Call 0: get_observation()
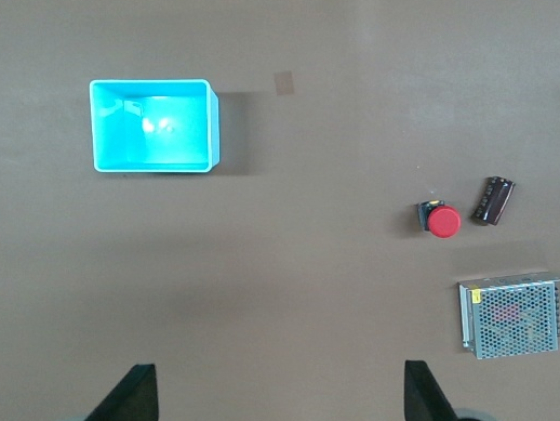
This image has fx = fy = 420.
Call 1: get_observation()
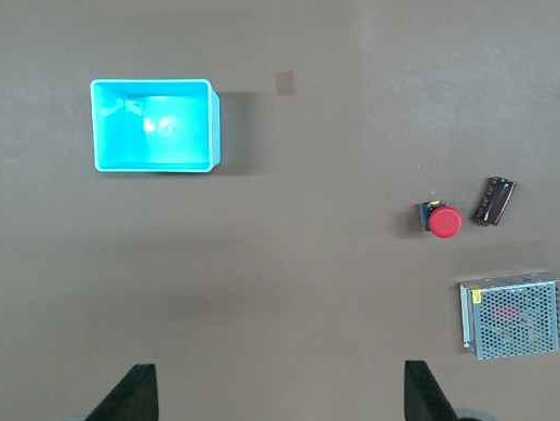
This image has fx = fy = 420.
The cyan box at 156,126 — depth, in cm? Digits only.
57.9
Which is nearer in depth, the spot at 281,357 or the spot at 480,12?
spot at 480,12
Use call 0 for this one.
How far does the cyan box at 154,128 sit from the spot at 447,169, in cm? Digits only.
39.9
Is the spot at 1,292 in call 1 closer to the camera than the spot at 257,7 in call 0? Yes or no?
no
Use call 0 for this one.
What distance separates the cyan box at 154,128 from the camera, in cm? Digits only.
58.0
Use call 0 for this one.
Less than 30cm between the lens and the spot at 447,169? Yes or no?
no
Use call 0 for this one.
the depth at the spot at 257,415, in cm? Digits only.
61.8
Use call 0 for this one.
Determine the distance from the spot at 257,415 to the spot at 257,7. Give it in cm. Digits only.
57.0
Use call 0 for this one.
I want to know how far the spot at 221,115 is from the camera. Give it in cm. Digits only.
56.8
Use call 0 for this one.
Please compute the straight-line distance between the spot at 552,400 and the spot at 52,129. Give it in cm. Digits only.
80.4
